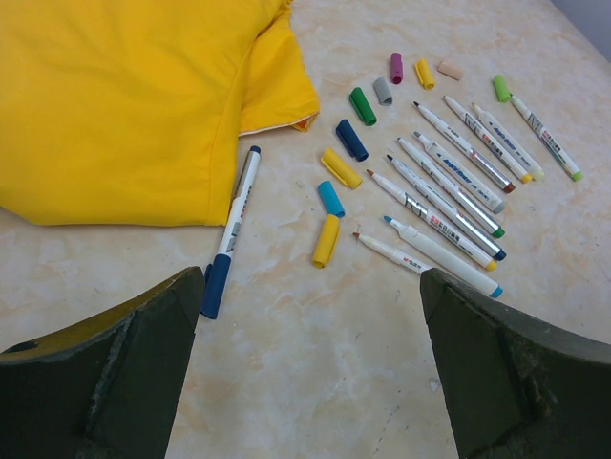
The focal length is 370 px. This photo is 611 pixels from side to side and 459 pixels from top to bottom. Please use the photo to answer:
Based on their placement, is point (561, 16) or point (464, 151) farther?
point (561, 16)

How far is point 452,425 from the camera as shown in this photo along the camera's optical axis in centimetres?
11.6

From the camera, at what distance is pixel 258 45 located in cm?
34.2

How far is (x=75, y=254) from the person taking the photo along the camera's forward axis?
0.227 m

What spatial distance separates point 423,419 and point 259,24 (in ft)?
1.131

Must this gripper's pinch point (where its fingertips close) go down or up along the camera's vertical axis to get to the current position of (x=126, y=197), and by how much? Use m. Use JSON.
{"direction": "up", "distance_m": 0.039}

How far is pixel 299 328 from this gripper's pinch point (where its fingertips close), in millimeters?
107

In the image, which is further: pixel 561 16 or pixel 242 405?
pixel 561 16

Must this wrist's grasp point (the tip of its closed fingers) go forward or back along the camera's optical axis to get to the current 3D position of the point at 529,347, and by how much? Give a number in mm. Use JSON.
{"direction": "back", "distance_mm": 75}

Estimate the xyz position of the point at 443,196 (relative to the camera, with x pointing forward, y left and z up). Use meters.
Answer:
(0.344, -0.123, 0.031)

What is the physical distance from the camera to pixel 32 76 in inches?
8.37

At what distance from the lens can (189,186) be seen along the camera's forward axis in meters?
0.249

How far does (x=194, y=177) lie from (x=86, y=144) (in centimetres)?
6.6

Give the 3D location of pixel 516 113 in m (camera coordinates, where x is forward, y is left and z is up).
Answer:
(0.452, -0.252, 0.143)

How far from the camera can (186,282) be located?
132mm

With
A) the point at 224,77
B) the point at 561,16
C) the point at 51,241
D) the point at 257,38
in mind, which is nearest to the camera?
the point at 51,241

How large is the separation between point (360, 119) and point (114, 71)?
214mm

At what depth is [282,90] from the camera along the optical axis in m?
0.316

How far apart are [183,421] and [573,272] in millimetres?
353

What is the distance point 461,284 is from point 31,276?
0.759 feet

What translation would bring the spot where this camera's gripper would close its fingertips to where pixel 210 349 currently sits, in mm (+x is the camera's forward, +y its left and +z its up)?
(74, 61, -52)

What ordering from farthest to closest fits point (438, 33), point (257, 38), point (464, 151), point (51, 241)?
point (438, 33) > point (464, 151) > point (257, 38) > point (51, 241)

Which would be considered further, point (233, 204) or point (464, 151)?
point (464, 151)

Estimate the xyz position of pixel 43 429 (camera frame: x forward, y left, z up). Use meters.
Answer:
(0.064, 0.047, -0.035)

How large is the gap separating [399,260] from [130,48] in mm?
244

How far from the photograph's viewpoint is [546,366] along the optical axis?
6.9cm

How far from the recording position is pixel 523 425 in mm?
77
